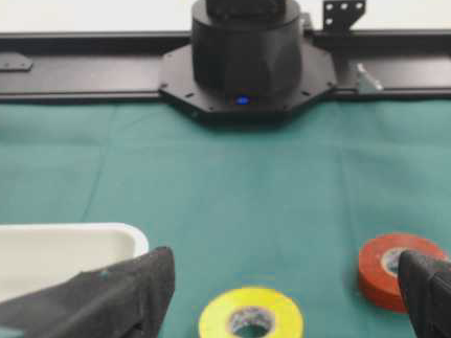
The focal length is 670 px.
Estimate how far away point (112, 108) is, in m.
0.766
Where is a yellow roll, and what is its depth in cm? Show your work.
Pixel: (261, 309)
Edge pixels: (199, 334), (301, 334)
Size in pixels = 301 - 199 = 102 px
True size ≈ 7.3 cm
Depth = focal length * true size / size in pixels = 670 * 7.3 / 102 = 48.0 cm
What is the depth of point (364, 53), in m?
0.883
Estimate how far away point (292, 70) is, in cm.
75.8
